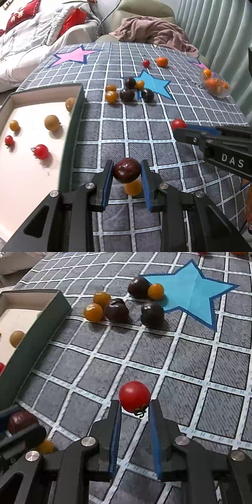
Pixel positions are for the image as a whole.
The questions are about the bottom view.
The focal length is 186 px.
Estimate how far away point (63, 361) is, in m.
0.20
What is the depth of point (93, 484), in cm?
12.6
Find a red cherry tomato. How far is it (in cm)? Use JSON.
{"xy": [134, 397], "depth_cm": 11.5}
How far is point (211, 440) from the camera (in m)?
0.12
